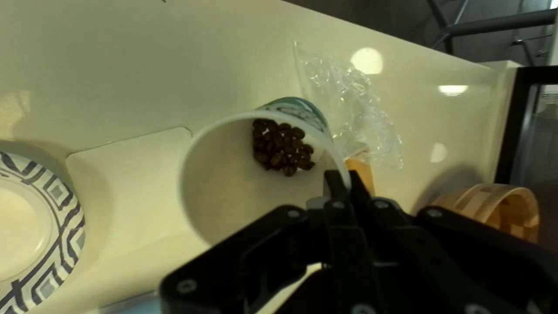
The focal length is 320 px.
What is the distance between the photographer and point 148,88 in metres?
0.334

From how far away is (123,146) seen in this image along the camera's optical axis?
13.05 inches

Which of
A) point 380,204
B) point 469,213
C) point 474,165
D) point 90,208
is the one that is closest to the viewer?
point 380,204

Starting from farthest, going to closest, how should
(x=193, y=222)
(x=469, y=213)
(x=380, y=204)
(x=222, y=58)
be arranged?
(x=469, y=213) > (x=222, y=58) > (x=193, y=222) > (x=380, y=204)

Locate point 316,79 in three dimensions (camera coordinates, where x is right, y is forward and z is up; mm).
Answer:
(48, 441, 109)

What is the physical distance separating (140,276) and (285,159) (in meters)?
0.250

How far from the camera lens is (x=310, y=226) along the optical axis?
122mm

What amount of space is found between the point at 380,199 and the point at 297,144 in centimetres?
11.5

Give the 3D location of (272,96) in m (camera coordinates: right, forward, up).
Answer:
(-0.011, 0.420, 0.082)

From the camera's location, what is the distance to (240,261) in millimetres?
94

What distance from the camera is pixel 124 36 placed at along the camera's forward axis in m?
0.312

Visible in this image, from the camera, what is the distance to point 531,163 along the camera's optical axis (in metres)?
0.788

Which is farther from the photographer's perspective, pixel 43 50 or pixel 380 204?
pixel 43 50

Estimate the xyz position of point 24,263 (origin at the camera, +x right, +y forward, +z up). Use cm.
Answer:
(-23.6, 29.4, -9.6)

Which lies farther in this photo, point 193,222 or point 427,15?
point 427,15

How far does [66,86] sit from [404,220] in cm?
31.4

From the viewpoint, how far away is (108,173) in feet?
1.079

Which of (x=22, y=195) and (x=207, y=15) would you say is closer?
(x=22, y=195)

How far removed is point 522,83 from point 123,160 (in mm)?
889

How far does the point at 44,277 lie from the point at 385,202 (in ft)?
1.029

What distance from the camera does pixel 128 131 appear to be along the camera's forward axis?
0.332 m

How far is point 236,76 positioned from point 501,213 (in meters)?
0.655

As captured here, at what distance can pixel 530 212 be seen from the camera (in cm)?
66.3
